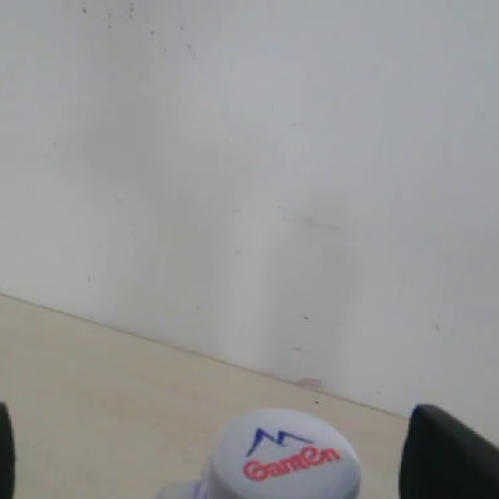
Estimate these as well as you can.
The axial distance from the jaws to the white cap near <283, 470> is 0.8 cm.
